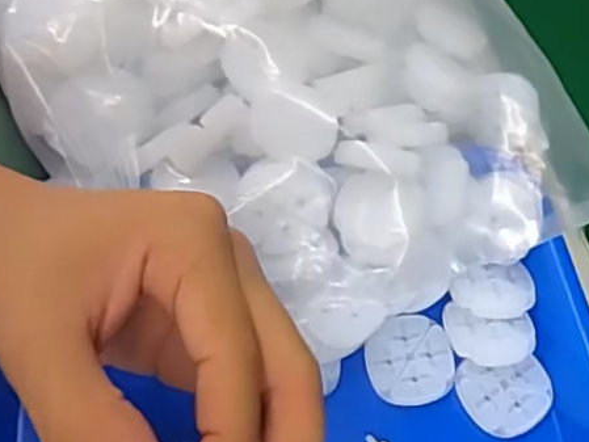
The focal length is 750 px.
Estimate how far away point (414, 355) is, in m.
0.301
